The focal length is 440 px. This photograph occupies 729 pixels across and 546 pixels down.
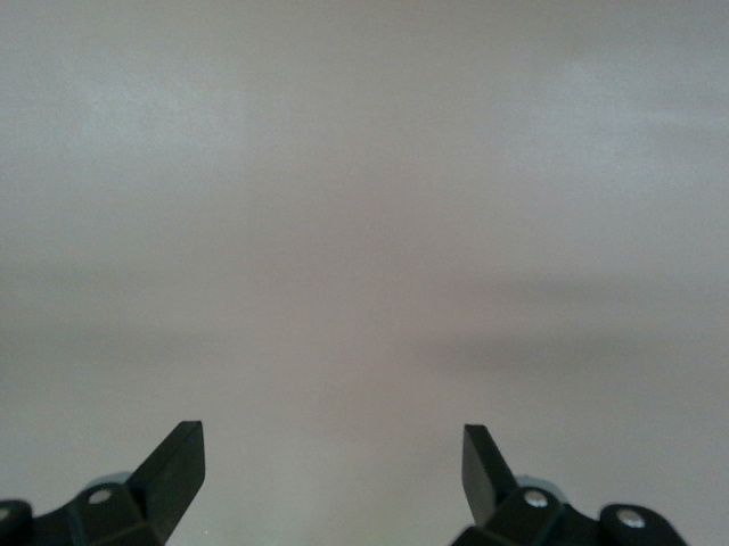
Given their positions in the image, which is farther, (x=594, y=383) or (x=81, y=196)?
(x=594, y=383)

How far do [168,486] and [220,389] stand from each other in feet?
1.467

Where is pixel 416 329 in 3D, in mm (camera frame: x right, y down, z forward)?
(59, 65, 530)

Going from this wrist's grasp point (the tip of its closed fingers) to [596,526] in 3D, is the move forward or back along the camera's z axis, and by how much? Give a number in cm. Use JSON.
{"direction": "back", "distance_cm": 6.4}

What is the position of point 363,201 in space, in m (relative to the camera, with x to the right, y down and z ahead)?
(-0.004, -0.082, 0.499)

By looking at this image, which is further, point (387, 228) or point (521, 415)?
point (521, 415)

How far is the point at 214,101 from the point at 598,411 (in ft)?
1.927

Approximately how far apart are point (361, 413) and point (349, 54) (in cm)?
41.8

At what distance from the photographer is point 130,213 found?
499mm

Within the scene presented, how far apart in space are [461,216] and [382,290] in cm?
12.5

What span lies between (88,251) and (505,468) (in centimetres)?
53.7

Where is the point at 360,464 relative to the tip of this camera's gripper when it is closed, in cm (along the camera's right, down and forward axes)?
(0.2, 18.5, 40.2)

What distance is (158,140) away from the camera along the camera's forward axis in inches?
19.05

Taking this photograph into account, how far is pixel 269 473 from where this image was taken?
0.568 metres

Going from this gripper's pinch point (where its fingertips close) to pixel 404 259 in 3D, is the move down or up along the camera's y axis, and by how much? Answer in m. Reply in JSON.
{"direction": "up", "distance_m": 0.077}

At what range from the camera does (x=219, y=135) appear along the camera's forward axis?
1.586ft

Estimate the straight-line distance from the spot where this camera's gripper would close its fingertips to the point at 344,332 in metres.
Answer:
0.366

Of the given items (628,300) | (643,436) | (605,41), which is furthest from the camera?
(643,436)

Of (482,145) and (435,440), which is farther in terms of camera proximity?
(435,440)

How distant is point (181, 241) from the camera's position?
19.93 inches

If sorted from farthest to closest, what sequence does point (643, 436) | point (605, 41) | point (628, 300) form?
point (643, 436)
point (628, 300)
point (605, 41)

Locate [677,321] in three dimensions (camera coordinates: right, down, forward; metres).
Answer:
(0.375, 0.056, 0.529)

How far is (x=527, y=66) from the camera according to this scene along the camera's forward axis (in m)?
0.471

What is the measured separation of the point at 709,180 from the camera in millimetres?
496

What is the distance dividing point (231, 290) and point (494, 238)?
12.31 inches

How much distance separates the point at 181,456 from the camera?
132mm

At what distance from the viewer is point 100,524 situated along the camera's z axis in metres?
0.097
